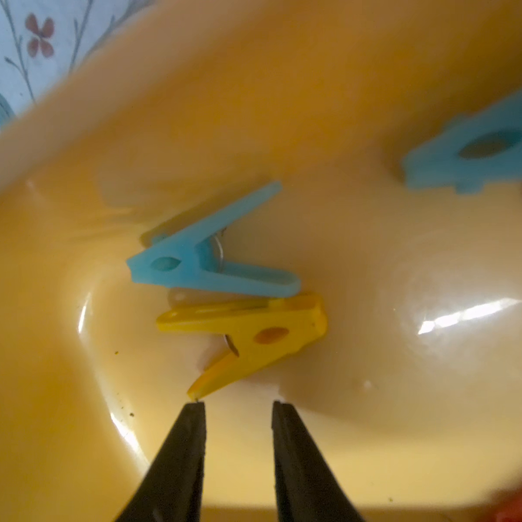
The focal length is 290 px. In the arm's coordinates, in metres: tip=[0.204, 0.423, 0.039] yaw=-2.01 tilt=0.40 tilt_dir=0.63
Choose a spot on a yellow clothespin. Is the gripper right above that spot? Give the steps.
Yellow clothespin: pixel (248, 338)
Where the gripper would land: (253, 389)
Gap right in the image ≈ -0.001 m
Gap up in the image ≈ 0.023 m
Image right, in the arm's axes = (cos(yaw), sin(yaw)) = (cos(-2.01), sin(-2.01)) = (-0.425, -0.905)
Image up, in the arm's axes = (-sin(yaw), cos(yaw)) = (0.905, -0.425)
Move = gap right * image right + gap up * image up = -0.001 * (-0.425, -0.905) + 0.023 * (0.905, -0.425) = (0.021, -0.009) m
Target = tip + move = (0.204, 0.423) + (0.021, -0.009) = (0.225, 0.414) m
Length of the move = sqrt(0.021^2 + (-0.009)^2) = 0.023 m
Lined up (within 0.02 m)? 0.023 >= 0.02, so no
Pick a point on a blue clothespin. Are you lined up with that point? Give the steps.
Blue clothespin: pixel (207, 267)
Where the gripper would land: (253, 389)
Gap right in the image ≈ -0.013 m
Gap up in the image ≈ 0.046 m
Image right, in the arm's axes = (cos(yaw), sin(yaw)) = (cos(-2.01), sin(-2.01)) = (-0.425, -0.905)
Image up, in the arm's axes = (-sin(yaw), cos(yaw)) = (0.905, -0.425)
Move = gap right * image right + gap up * image up = -0.013 * (-0.425, -0.905) + 0.046 * (0.905, -0.425) = (0.047, -0.008) m
Target = tip + move = (0.204, 0.423) + (0.047, -0.008) = (0.251, 0.415) m
Length of the move = sqrt(0.047^2 + (-0.008)^2) = 0.048 m
Lined up (within 0.02 m)? 0.048 >= 0.02, so no
